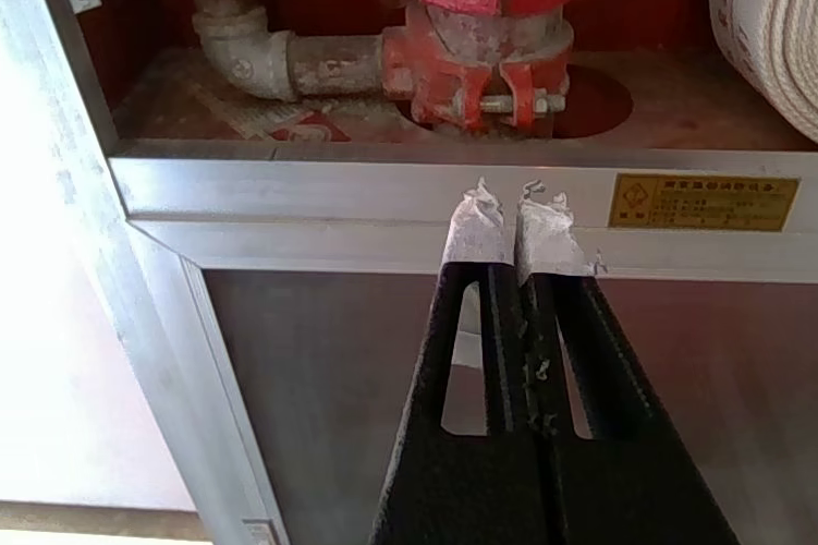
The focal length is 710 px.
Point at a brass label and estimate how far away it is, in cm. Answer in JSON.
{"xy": [701, 201], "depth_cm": 35.9}
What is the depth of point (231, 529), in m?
0.617
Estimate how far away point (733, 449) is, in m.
0.502
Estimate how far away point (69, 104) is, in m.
0.351
